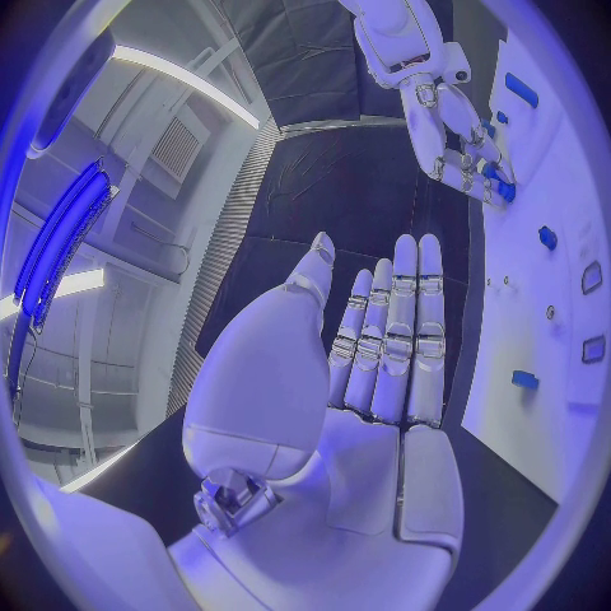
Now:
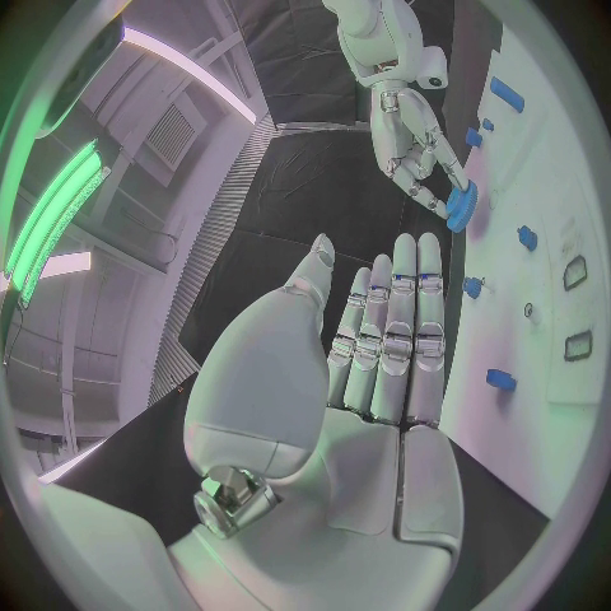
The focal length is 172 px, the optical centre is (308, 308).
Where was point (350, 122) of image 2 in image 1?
[355, 118]
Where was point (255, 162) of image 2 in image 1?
[261, 167]
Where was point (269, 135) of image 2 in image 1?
[273, 139]
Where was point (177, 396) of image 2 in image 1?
hidden
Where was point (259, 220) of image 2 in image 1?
[269, 225]
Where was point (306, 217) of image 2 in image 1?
[316, 218]
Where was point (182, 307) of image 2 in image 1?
[197, 316]
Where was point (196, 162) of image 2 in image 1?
[203, 172]
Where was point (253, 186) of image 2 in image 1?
[261, 191]
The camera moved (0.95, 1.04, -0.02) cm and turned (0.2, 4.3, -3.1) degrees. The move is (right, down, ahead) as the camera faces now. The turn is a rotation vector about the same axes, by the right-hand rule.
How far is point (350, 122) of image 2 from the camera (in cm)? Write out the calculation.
Match in image 1: (355, 118)
Lens distortion: too large to triangulate
Depth by eye ≈ 88.8 cm
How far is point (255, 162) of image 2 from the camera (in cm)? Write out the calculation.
Match in image 1: (261, 167)
Lens distortion: too large to triangulate
Depth by eye ≈ 114.3 cm
